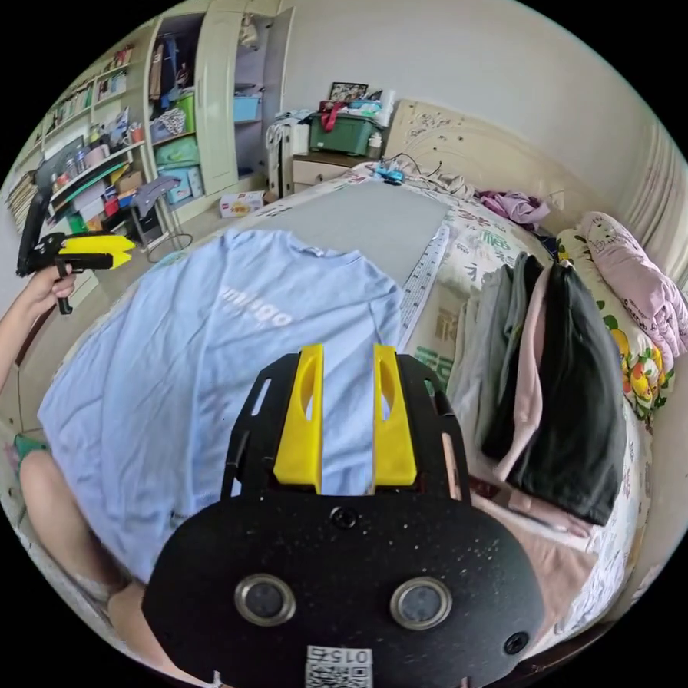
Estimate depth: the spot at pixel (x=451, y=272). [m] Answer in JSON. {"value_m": 0.561}
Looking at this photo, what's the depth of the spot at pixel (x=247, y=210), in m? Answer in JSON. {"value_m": 1.694}
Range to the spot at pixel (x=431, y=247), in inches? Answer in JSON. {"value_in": 24.8}
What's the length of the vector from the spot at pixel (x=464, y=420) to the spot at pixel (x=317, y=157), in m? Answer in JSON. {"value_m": 2.057}
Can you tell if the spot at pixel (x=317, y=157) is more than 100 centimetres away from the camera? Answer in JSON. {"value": true}
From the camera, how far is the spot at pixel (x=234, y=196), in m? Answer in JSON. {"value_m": 1.607}
